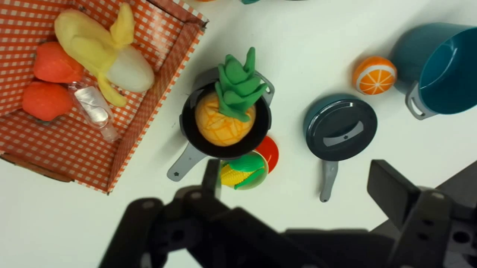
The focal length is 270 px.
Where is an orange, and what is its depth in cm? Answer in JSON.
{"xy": [375, 75], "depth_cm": 38.6}
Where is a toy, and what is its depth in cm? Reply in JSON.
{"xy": [57, 69], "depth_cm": 33.0}
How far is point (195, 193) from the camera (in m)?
0.116
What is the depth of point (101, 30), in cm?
32.8
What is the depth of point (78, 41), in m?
0.295
